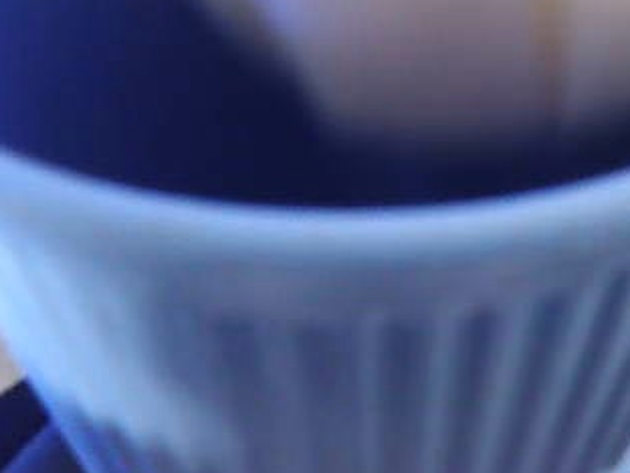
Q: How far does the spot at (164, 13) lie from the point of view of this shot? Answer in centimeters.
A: Roughly 11.0 cm.
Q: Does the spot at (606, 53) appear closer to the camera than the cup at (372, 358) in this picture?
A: No.
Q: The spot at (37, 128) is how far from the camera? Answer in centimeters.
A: Roughly 9.9 cm.
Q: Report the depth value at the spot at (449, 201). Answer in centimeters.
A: Roughly 13.0 cm.
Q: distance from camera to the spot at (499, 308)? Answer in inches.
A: Roughly 2.0 in.
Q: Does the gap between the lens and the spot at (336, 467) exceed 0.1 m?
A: No.
